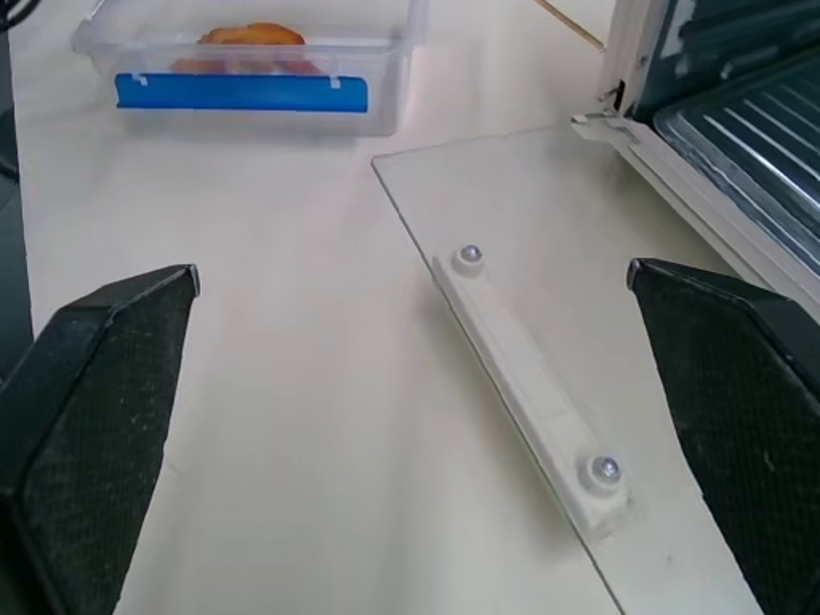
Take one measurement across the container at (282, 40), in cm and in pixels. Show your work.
Physical size ≈ 19.3 cm
Opposite edges: (72, 39), (415, 42)
Size in the image = √((415 − 72)² + (42 − 39)²) = 343 px
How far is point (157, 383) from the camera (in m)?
0.084
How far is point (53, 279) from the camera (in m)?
0.314
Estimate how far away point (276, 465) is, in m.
0.252
